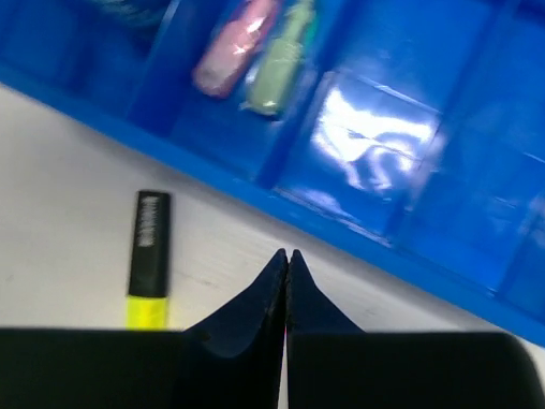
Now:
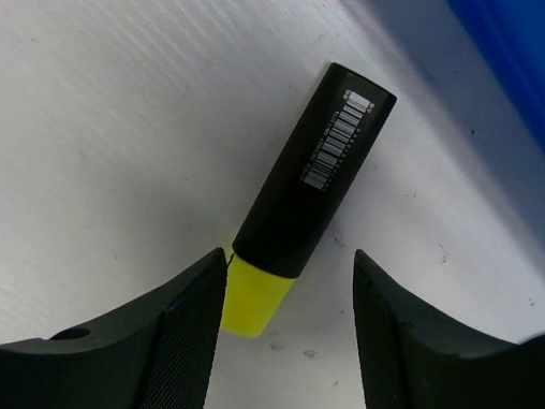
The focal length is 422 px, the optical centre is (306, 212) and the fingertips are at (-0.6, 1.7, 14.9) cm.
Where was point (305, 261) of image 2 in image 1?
[165, 287]
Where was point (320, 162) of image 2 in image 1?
[144, 233]
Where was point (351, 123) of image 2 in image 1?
[152, 210]
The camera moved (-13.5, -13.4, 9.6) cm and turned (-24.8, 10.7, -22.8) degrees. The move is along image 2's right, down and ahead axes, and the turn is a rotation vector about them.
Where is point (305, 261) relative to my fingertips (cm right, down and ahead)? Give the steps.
In image 1: (165, 287)
Lens distortion: small
Corrected for the turn = (165, 287) rotated by (24.8, -10.7, 22.8) degrees = (80, 16)
Disparity in y = 16 - 261 = -245 px
Pixels from centre = 16 - 212 = -196 px
Depth = (focal length · move down - pixels from centre · move ahead) / disparity = (422 · (-13.4) - (-196) · 9.6) / (-245) = (-5654.8 - (-1881.6)) / (-245) = -3773.2 / (-245) = 15.4 cm
Right of the camera = (x - centre x) · depth / focal length = (305 - 306) · 15.4 / 422 = 0.0 cm
Down from the camera = (y - centre y) · depth / focal length = (261 - 212) · 15.4 / 422 = 1.8 cm
Offset = (right, down, depth) - fingertips = (0.0, 1.8, 15.4) - (-0.6, 1.7, 14.9) = (0.6, 0.1, 0.5) cm
Would closing now pinch that exact spot? yes
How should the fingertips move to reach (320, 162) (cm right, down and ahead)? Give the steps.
In image 1: (144, 233)
Lens distortion: small
Corrected for the turn = (144, 233) rotated by (24.8, -10.7, 22.8) degrees = (67, -63)
Disparity in x = 67 - 320 = -253 px
Pixels from centre = 67 - 306 = -239 px
Depth = (focal length · move right - pixels from centre · move ahead) / disparity = (422 · (-13.5) - (-239) · 9.6) / (-253) = (-5697 - (-2294.4)) / (-253) = -3402.6 / (-253) = 13.4 cm
Right of the camera = (x - centre x) · depth / focal length = (320 - 306) · 13.4 / 422 = 0.4 cm
Down from the camera = (y - centre y) · depth / focal length = (162 - 212) · 13.4 / 422 = -1.6 cm
Offset = (right, down, depth) - fingertips = (0.4, -1.6, 13.4) - (-0.6, 1.7, 14.9) = (1.0, -3.3, -1.5) cm
Would closing now pinch that exact spot? no
